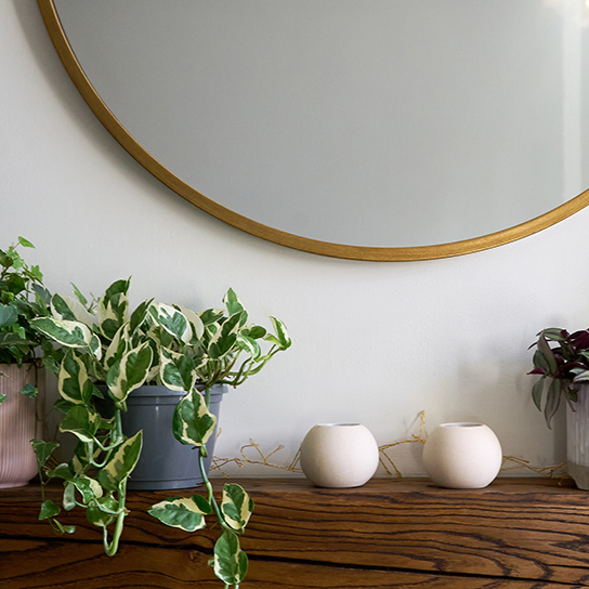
**So is the gray ceramic pot at <161, 440> further from the camera than 200 centimeters, would you say? Reply YES or NO.**
NO

**I'd like the distance from the camera to the spot at <422, 362>.**
That's 117.5 centimeters.

**Estimate how far from the lens the spot at <350, 113> is.**
115.8 centimeters, roughly.

**What's the distance to the spot at <472, 322> from the camera position?**
Somewhere near 117.6 centimeters.

**Given 60 centimeters, is the spot at <461, 67> nearer the camera than that? Reply YES or NO.**
NO

